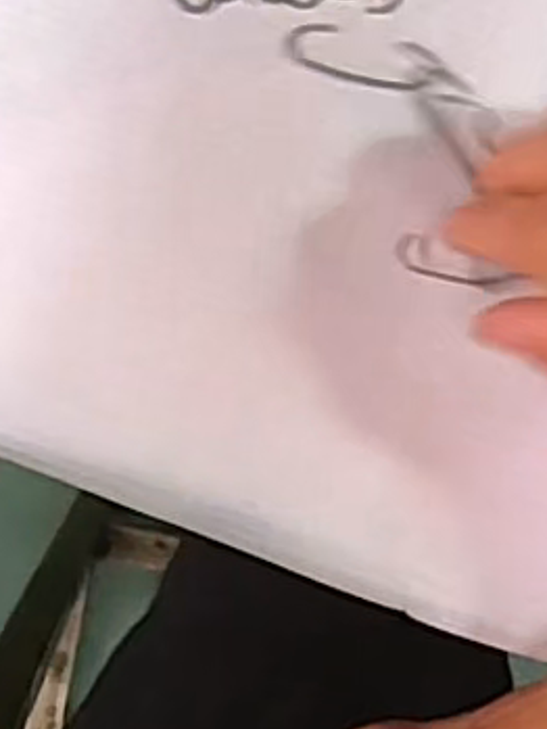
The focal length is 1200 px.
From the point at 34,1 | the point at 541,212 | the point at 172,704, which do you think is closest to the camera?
the point at 541,212

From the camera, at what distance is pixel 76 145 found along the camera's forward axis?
310mm

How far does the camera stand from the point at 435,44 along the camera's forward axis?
310 mm

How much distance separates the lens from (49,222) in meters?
0.312

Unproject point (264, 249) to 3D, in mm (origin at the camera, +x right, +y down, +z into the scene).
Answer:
(-2, -30, 312)

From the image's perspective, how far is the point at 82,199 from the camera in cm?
31.2

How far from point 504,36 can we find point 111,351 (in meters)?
0.131

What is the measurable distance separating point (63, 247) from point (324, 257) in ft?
0.223

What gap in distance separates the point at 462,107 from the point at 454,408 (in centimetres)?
7.8

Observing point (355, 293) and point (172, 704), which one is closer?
point (355, 293)

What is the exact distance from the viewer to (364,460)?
0.315 m

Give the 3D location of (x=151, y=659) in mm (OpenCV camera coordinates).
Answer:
(-48, 115, 476)

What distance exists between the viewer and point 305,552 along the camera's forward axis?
1.033ft

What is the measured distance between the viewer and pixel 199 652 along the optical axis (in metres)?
0.465

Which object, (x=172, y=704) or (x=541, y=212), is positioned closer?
(x=541, y=212)

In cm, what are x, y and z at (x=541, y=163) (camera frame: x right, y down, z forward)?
(6.1, -4.5, 27.1)

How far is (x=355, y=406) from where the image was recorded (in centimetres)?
31.4

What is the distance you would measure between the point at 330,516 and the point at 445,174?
9.4cm

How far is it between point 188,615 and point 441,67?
0.252 m

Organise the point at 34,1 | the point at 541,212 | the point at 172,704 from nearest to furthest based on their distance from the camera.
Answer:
the point at 541,212 → the point at 34,1 → the point at 172,704

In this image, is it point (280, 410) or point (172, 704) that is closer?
point (280, 410)

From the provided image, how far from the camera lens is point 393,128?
1.015ft

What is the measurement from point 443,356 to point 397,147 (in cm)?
5.5
